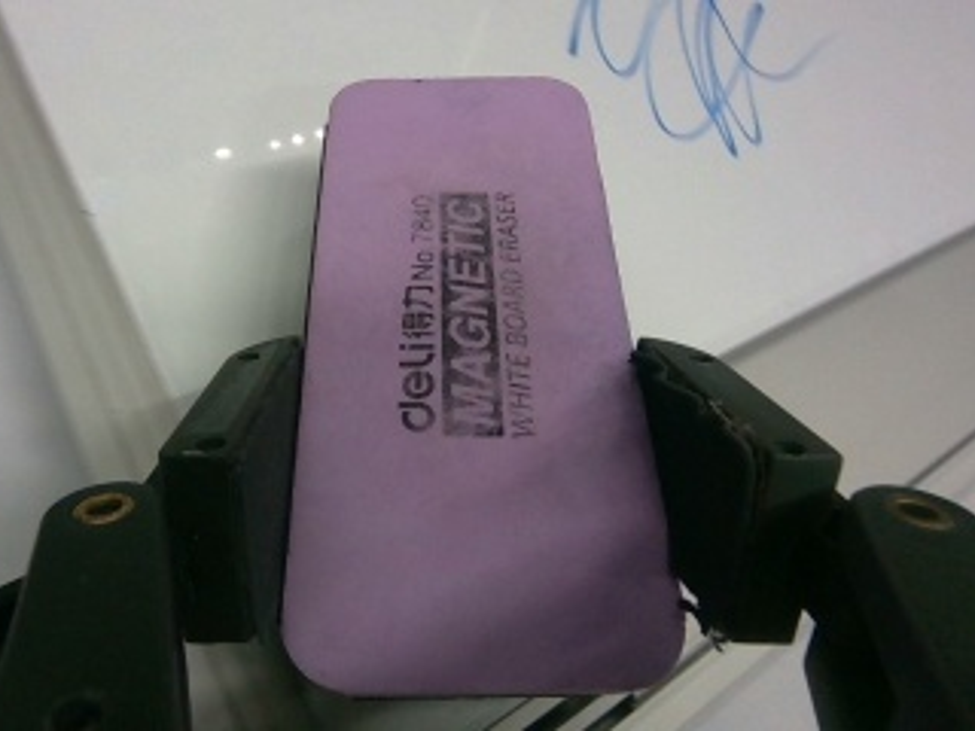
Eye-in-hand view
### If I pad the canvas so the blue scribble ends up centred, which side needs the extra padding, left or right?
right

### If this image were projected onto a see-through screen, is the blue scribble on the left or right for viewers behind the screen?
left

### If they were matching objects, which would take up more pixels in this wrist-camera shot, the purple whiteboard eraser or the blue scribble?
the purple whiteboard eraser

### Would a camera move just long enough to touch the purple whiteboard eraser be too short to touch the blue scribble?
yes

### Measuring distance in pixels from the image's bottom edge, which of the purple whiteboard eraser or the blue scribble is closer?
the purple whiteboard eraser

